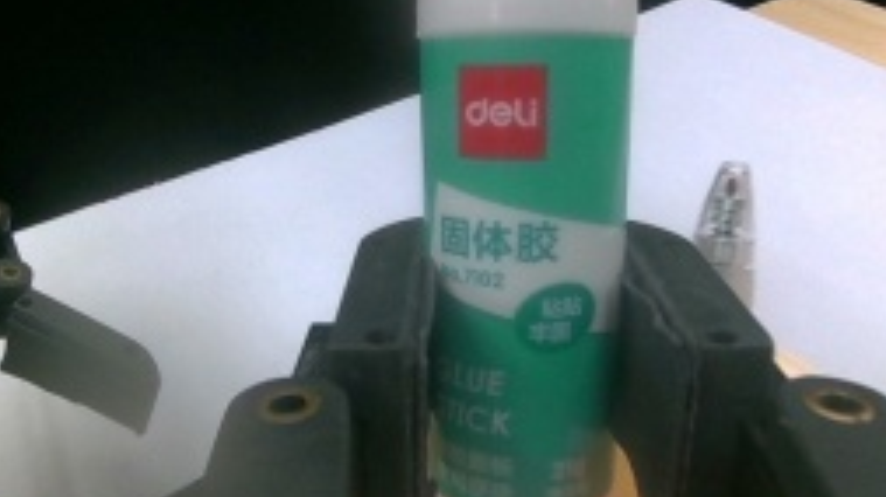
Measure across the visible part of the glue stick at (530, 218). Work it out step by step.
Actual span ≈ 2.3 cm
Endpoints: (425, 218), (621, 218)
Span in pixels = 621 − 425 = 196 px
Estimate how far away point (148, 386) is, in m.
0.186
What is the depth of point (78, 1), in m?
0.717
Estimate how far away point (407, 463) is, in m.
0.077
